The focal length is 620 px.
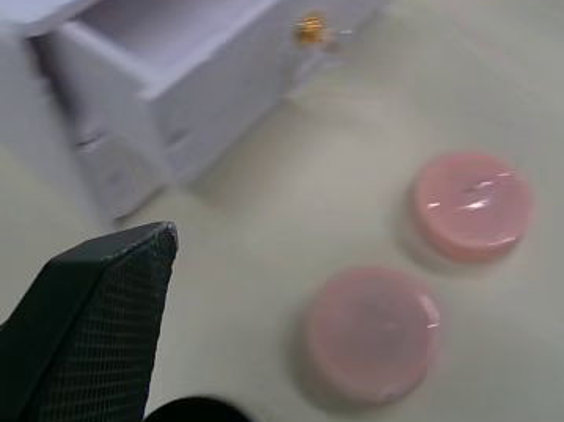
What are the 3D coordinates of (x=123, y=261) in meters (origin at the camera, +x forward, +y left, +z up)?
(0.081, 0.020, -0.006)

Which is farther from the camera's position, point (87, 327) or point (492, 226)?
point (492, 226)

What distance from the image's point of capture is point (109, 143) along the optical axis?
0.232 metres

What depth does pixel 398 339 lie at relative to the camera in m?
0.238

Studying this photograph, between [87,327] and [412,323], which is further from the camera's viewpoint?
[412,323]

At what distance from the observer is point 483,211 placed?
0.885 ft

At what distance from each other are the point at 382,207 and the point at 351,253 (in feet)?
0.091

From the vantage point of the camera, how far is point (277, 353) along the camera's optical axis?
0.241 metres

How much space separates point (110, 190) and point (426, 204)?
133 mm

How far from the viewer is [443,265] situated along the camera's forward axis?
26.0 cm

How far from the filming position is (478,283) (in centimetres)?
25.5

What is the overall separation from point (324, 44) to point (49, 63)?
9.9 cm

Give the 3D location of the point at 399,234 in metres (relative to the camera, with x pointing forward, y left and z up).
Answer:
(0.270, -0.051, -0.010)

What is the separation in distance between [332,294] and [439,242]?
0.176ft

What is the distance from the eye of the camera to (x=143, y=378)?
88 mm

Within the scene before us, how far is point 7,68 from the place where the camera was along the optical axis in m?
0.202

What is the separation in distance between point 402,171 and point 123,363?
226 millimetres

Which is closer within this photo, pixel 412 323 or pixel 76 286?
pixel 76 286

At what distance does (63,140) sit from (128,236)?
0.436ft

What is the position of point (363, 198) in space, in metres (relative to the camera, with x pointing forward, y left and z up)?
(0.281, -0.037, 0.006)

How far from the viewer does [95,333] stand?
0.071 metres
